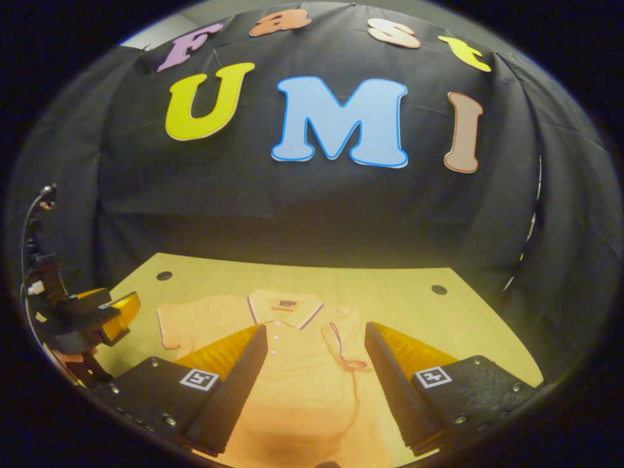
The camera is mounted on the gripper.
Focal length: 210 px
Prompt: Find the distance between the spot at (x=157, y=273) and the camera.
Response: 50.3 cm

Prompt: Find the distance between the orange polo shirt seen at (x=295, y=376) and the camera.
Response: 27.5 cm

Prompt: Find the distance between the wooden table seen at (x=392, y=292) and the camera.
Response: 52.7 cm

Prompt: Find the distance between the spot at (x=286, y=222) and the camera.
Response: 57.9 cm

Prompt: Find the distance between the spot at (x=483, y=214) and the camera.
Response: 53.5 cm

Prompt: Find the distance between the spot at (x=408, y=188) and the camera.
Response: 52.5 cm

